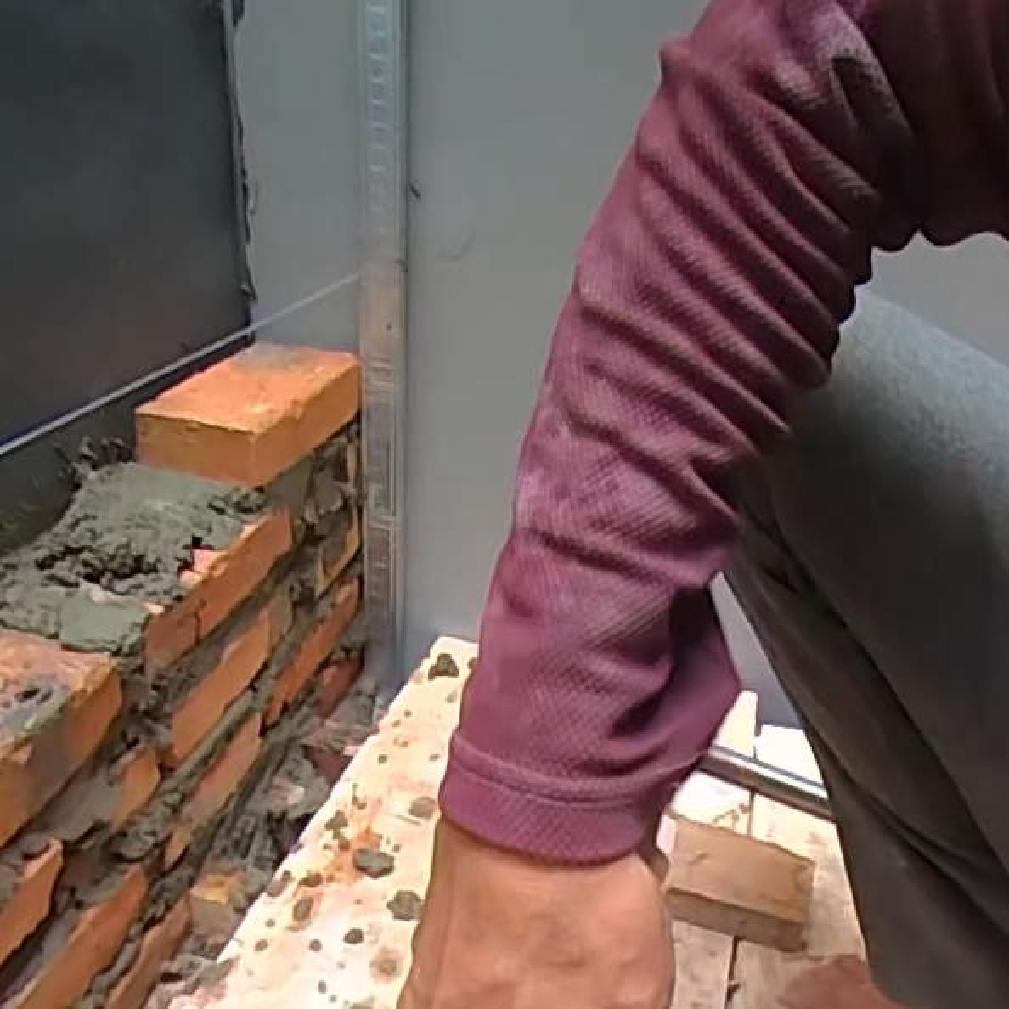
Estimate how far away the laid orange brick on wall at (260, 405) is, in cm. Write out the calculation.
Opposite edges: (140, 462), (356, 355)
Actual size ~ 18.3 cm
Apparent size = sqrt((356 - 140)**2 + (462 - 355)**2) = 241 px
Focal length ~ 990 px
Distance = focal length * actual size / apparent size = 990 * 18.3 / 241 = 75.2 cm
